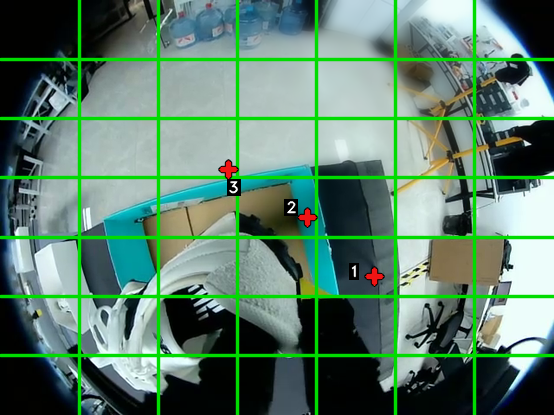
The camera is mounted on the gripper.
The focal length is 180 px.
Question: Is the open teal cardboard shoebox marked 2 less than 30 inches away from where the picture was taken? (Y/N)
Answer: Y

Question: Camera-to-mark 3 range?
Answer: 44.9 inches

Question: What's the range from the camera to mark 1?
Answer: 18.9 inches

